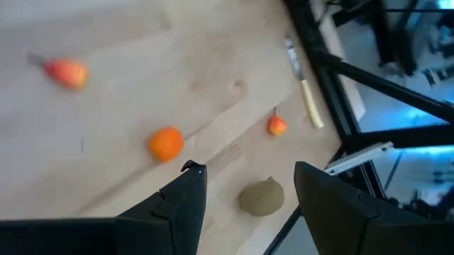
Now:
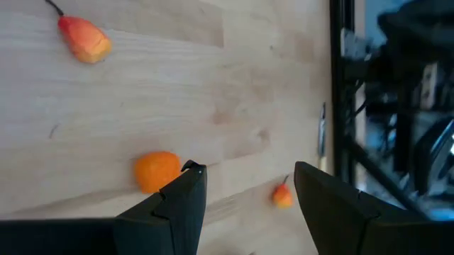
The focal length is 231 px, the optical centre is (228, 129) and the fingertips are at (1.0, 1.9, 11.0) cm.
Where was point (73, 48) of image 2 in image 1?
[65, 84]
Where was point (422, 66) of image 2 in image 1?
out of view
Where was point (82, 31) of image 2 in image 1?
[66, 70]
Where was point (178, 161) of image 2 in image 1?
[177, 129]
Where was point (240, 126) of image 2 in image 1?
[216, 85]
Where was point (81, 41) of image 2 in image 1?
[68, 78]
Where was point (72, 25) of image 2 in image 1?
[59, 70]
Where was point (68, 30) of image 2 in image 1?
[56, 74]
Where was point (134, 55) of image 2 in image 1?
[107, 68]
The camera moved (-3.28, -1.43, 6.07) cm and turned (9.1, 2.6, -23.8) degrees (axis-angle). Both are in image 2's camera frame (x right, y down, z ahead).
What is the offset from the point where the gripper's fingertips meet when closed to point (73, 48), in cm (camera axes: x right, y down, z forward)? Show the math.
Same point in image 1: (65, 84)
Lens distortion: small
Without the rotation = (65, 84) rotated by (-9.1, -2.6, 23.8) degrees = (81, 56)
Parallax in x = 81 - 73 = 8 px, too small to triangulate
Depth by eye ~ 17.2 cm
Right of the camera ~ -11.8 cm
Down from the camera ~ -6.2 cm
From the fingertips = (right, down, depth) - fingertips = (-11.8, -6.2, 17.2) - (1.0, 1.9, 11.0) = (-12.8, -8.1, 6.2) cm
Would the fingertips close on that exact spot? no
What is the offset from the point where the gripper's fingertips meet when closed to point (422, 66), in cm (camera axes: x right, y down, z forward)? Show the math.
Same point in image 1: out of view, so can't triangulate
Depth by eye ~ 25.1 cm
Right of the camera ~ 21.4 cm
Down from the camera ~ -7.0 cm
From the fingertips = (right, down, depth) - fingertips = (21.4, -7.0, 25.1) - (1.0, 1.9, 11.0) = (20.4, -8.9, 14.1) cm
Would the fingertips close on that exact spot? no
